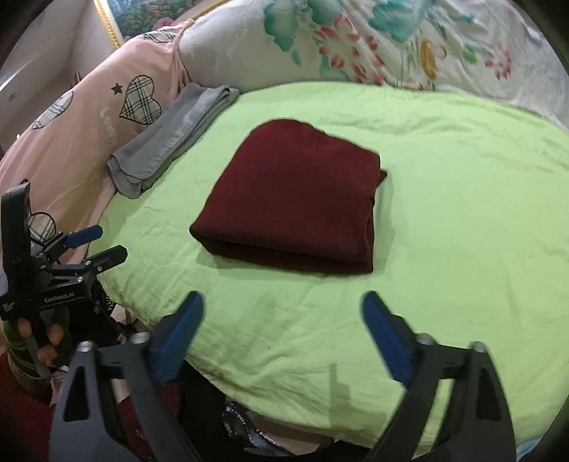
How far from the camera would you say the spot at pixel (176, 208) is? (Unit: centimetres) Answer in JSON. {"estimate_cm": 40.1}
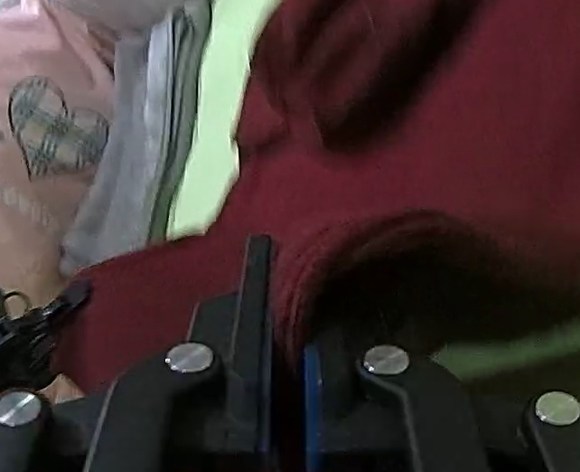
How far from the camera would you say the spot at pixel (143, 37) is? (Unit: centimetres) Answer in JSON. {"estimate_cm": 94.2}
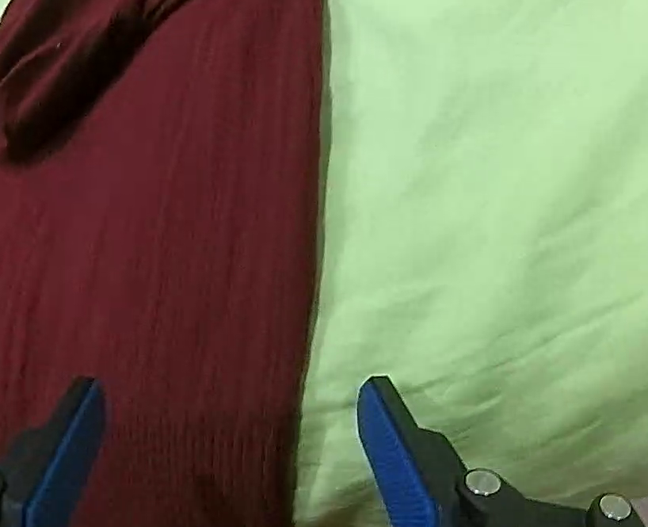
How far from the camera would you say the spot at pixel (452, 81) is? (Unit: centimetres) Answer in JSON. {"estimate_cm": 14.7}
